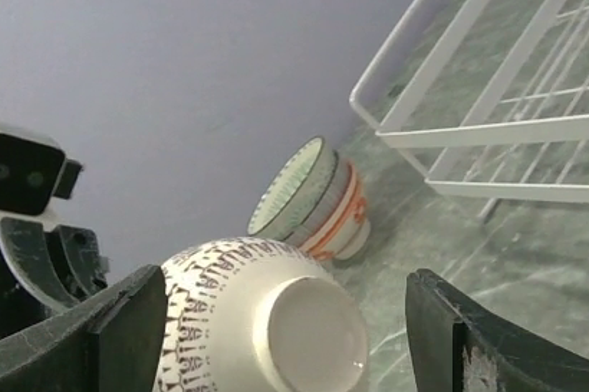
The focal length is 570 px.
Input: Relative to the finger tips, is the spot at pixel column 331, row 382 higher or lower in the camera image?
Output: Lower.
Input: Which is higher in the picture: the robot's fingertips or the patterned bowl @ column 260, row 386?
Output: The robot's fingertips.
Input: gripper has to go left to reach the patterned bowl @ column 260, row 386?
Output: Yes.
